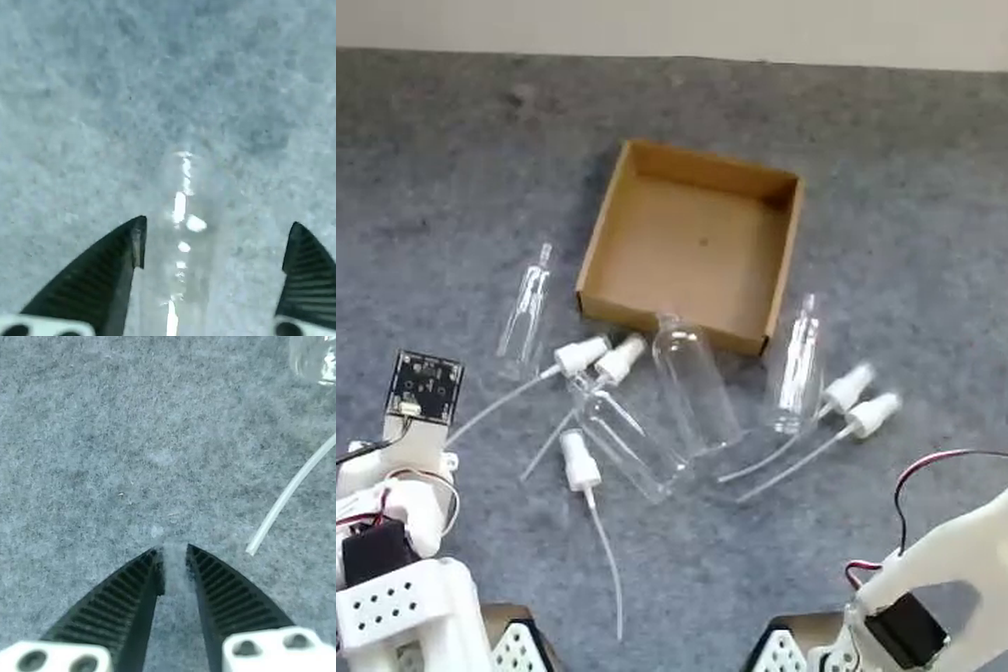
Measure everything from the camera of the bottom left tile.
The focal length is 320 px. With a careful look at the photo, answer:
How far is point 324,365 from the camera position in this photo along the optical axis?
0.12 metres

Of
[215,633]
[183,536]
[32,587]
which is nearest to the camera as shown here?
[215,633]

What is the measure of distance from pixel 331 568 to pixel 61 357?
0.553ft

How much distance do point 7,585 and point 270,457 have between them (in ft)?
0.49

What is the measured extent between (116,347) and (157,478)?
73 millimetres

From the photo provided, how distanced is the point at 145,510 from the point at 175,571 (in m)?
0.03

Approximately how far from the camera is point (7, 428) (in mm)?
187

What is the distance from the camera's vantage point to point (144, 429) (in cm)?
15.2

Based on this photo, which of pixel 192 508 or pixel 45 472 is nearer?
pixel 192 508

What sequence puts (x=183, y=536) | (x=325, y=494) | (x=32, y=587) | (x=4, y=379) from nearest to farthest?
(x=325, y=494) < (x=183, y=536) < (x=32, y=587) < (x=4, y=379)

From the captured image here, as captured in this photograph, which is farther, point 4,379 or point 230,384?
point 4,379

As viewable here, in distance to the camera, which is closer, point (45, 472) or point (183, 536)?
point (183, 536)

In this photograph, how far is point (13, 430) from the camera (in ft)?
0.61

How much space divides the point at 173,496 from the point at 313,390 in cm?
7.2

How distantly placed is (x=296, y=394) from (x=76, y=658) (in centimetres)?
12.0

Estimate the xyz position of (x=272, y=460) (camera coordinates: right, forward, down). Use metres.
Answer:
(0.043, 0.128, -0.018)

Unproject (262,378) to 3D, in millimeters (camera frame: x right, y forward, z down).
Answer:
(40, 132, -53)

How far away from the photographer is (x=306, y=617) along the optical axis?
0.385 ft

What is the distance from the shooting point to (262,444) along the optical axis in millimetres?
130

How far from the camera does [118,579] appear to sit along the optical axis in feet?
0.36

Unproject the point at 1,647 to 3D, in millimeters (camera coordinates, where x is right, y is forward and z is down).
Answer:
(-88, 172, 76)

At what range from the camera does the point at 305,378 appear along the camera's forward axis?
4.95 inches

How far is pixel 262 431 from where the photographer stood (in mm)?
130
